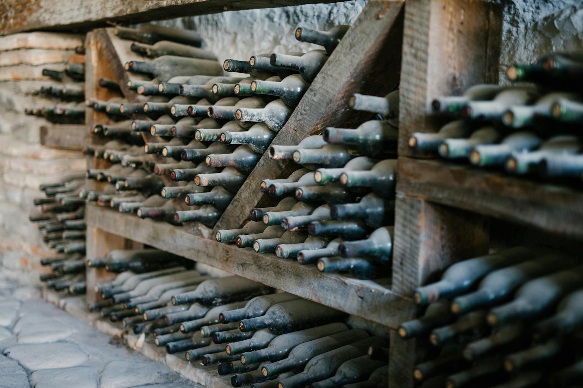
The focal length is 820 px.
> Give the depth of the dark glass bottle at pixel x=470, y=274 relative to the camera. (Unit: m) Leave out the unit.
1.64
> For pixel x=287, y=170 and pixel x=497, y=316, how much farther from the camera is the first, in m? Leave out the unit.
0.56
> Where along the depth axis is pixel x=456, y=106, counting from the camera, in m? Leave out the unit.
1.57
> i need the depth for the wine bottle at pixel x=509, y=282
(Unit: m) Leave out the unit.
1.57
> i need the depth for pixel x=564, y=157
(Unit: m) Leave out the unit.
1.41
